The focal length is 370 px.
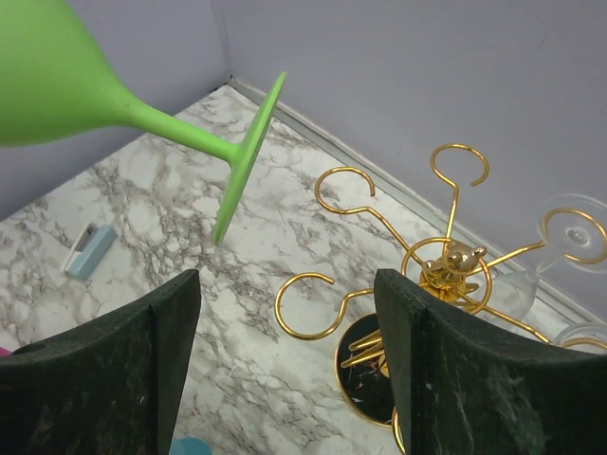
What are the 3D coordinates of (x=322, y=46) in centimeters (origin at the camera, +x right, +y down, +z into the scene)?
(3.0, -31.4, 63.9)

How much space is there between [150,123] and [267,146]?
2.127 feet

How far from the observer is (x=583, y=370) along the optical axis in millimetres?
44

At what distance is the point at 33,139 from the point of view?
0.139m

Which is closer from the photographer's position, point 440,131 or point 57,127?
point 57,127

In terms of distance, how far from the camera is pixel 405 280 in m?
0.126

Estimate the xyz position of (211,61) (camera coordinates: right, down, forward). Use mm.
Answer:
(-225, -400, 884)

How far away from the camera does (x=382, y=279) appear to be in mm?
134

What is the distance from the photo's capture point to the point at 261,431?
491 mm

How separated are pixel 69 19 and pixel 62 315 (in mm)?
601

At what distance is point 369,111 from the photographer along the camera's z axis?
654 millimetres

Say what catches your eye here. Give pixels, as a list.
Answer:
- clear glass (574,232)

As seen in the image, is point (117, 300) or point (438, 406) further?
point (117, 300)

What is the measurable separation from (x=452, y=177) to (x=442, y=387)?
1.895 feet

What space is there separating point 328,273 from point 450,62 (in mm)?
352

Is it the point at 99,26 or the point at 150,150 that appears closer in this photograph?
the point at 99,26

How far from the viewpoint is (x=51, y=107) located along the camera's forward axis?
0.426ft

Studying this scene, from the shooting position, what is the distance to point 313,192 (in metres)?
0.703
